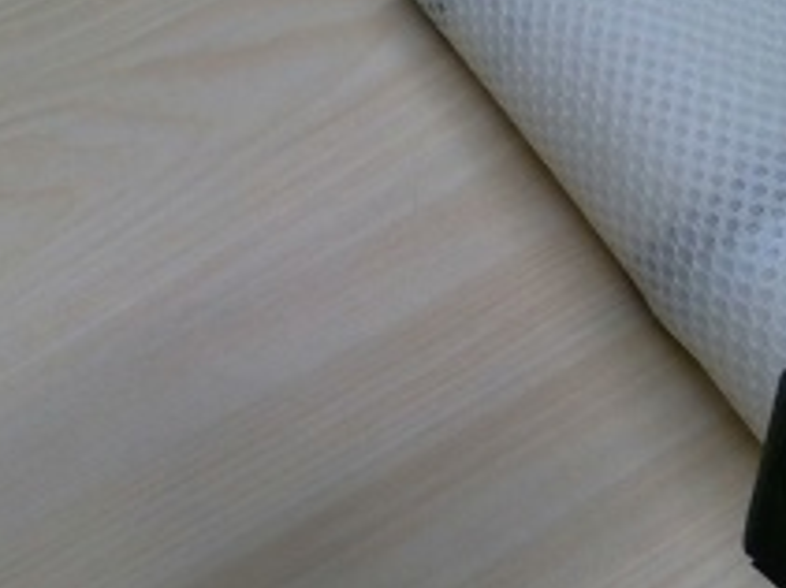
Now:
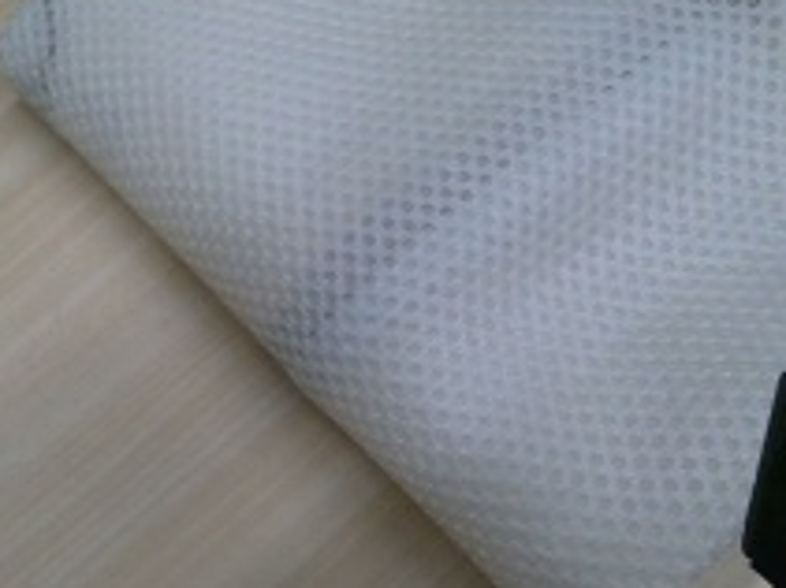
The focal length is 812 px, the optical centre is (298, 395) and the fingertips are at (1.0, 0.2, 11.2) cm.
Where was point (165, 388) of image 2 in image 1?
[513, 290]
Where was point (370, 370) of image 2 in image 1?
[738, 315]
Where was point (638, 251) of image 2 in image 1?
out of view
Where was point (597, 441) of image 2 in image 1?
out of view
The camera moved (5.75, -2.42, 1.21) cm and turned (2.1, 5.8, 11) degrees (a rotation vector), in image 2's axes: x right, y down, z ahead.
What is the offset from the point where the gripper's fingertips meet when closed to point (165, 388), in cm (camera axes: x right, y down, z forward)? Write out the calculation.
Match in image 1: (513, 290)
Lens distortion: small
Without the rotation = (513, 290) rotated by (-2.1, -5.8, -11) degrees = (406, 291)
Parallax in x = 406 - 165 = 241 px
Pixels from centre = 406 - 298 = 108 px
Depth = (focal length * move right - pixels from centre * move ahead) / parallax = (812 * 5.75 - 108 * 1.21) / 241 = (4669 - 130.68) / 241 = 4538.32 / 241 = 18.8 cm
Right of the camera = (x - centre x) * depth / focal length = (165 - 298) * 18.8 / 812 = -3.1 cm
Down from the camera = (y - centre y) * depth / focal length = (388 - 395) * 18.8 / 812 = -0.2 cm
From the fingertips = (right, down, depth) - fingertips = (-3.1, -0.2, 18.8) - (1.0, 0.2, 11.2) = (-4.1, -0.4, 7.6) cm
Is that point where the fingertips would close? no
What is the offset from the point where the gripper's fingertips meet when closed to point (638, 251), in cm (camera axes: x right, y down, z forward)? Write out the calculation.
Match in image 1: out of view, so can't triangulate
Depth ~ 16.4 cm
Right of the camera = (x - centre x) * depth / focal length = (638 - 298) * 16.4 / 812 = 6.9 cm
Down from the camera = (y - centre y) * depth / focal length = (251 - 395) * 16.4 / 812 = -2.9 cm
From the fingertips = (right, down, depth) - fingertips = (6.9, -2.9, 16.4) - (1.0, 0.2, 11.2) = (5.9, -3.1, 5.2) cm
Is that point where the fingertips would close? no
